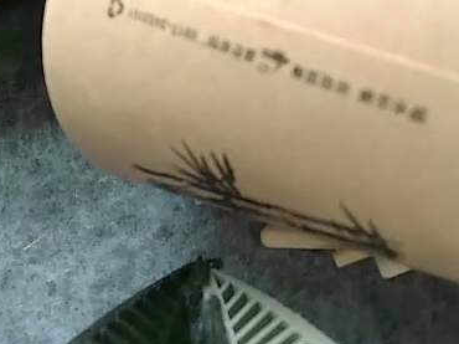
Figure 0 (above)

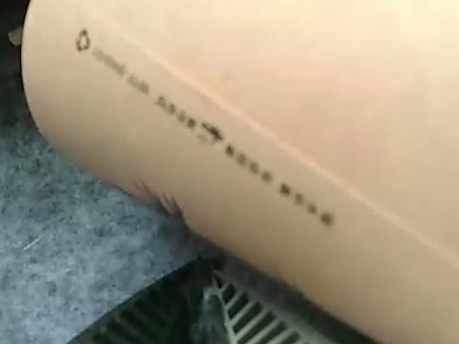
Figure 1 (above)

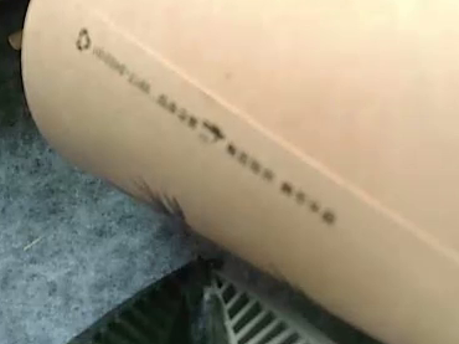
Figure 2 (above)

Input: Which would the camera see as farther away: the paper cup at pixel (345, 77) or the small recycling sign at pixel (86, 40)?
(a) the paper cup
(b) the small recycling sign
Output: (b) the small recycling sign
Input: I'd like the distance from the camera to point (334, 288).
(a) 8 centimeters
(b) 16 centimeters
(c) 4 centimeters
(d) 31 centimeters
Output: (a) 8 centimeters
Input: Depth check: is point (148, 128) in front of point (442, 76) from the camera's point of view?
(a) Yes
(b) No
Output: (b) No
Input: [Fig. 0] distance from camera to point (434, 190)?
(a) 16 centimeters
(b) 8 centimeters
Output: (b) 8 centimeters
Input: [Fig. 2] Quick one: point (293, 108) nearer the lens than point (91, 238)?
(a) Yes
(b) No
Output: (a) Yes
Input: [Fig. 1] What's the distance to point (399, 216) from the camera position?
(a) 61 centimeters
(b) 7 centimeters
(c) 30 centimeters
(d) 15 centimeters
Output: (b) 7 centimeters
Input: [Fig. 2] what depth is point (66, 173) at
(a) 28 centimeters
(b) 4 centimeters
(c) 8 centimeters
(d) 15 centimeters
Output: (d) 15 centimeters
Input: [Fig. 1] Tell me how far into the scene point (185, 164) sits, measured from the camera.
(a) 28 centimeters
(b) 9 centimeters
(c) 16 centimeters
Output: (b) 9 centimeters
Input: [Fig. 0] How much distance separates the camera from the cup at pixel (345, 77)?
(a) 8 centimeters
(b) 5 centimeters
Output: (a) 8 centimeters
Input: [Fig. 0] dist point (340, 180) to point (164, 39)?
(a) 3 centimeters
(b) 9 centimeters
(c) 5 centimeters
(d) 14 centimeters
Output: (a) 3 centimeters
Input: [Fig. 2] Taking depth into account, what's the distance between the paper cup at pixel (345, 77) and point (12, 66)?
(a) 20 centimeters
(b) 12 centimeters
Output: (b) 12 centimeters
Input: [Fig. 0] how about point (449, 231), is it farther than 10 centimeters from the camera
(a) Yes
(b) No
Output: (b) No
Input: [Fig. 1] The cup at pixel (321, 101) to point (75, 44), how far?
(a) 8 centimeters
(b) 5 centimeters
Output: (b) 5 centimeters
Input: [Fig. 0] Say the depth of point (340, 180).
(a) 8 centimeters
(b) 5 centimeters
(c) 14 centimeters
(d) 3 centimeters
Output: (a) 8 centimeters
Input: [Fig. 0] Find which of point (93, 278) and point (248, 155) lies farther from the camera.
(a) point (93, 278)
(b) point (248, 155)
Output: (a) point (93, 278)
